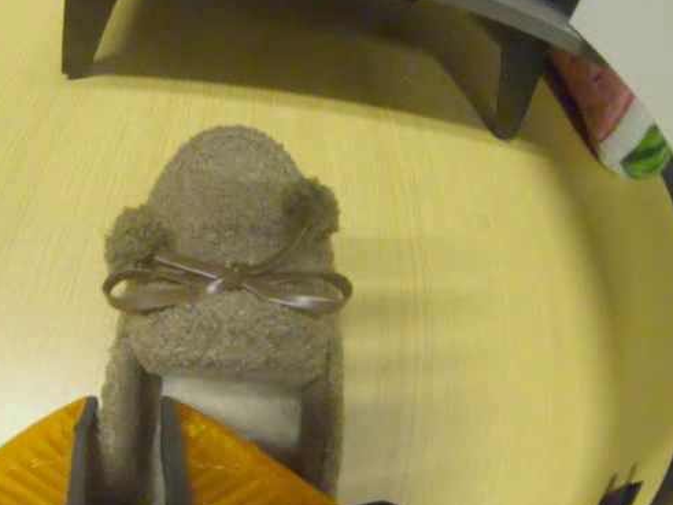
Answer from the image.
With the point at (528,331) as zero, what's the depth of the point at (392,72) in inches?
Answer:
~2.7 in
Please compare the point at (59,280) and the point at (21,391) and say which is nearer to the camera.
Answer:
the point at (21,391)
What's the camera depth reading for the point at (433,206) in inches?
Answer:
~9.5 in
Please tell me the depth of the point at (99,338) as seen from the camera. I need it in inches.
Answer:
~6.1 in
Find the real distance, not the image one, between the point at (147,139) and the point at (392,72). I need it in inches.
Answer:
~7.2 in
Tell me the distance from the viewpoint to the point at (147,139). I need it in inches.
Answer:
~8.1 in
